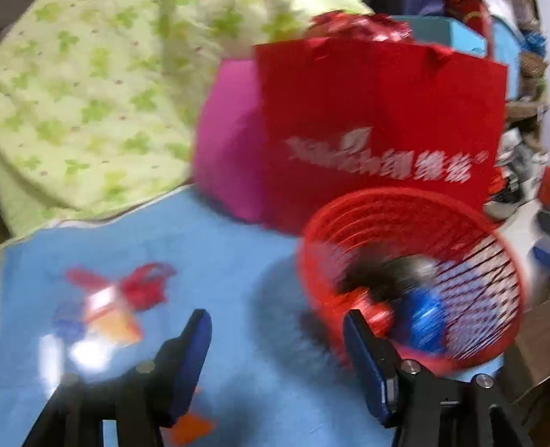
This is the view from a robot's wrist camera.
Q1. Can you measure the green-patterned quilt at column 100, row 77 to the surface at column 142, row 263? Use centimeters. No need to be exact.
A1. 77

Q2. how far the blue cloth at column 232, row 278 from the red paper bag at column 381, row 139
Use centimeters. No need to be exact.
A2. 29

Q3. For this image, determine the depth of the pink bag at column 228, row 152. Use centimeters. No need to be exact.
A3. 50

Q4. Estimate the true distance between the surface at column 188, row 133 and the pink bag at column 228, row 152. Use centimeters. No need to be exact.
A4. 49

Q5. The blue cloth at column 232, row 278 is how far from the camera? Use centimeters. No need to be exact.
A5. 41

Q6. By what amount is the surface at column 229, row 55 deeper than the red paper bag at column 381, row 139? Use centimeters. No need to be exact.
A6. 36

